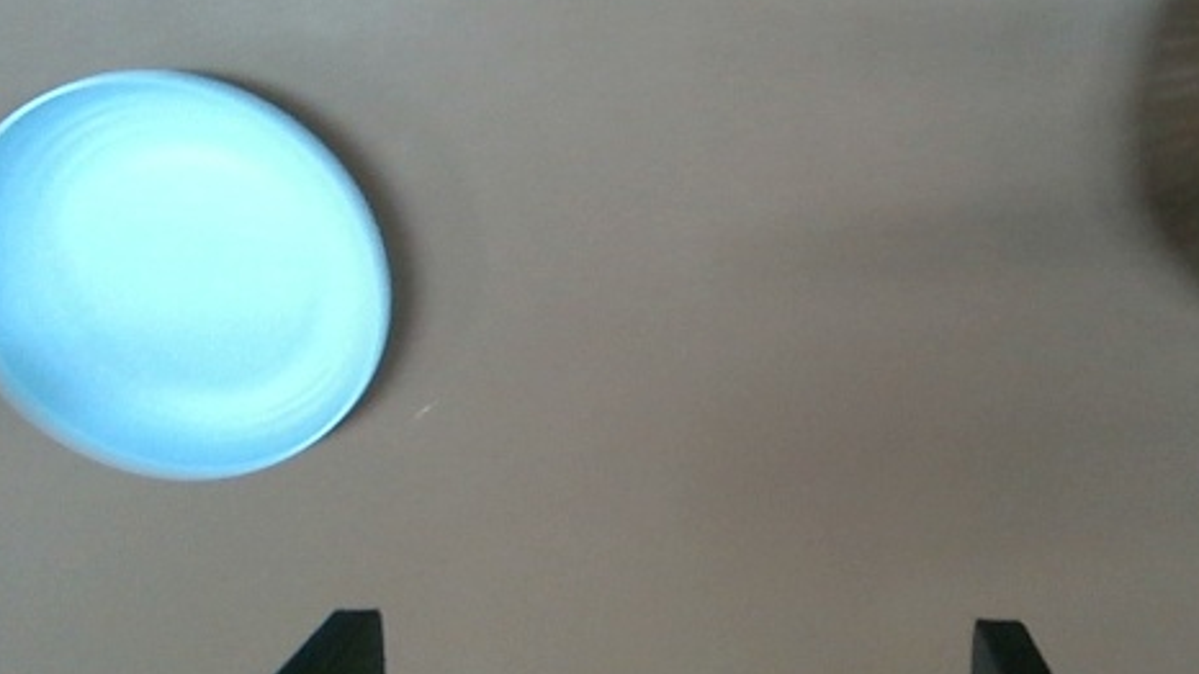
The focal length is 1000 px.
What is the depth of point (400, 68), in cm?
46.7
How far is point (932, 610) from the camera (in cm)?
57.2
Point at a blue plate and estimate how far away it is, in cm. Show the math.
Location: (171, 276)
Opposite edges: (9, 116), (326, 432)
Size in the image = √((326 - 9)² + (432 - 116)²) = 448 px
Physical size ≈ 19.8 cm
Distance from the camera = focal length × physical size / size in the image = 1000 × 19.8 / 448 = 44.2 cm
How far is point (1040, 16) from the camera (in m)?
0.48
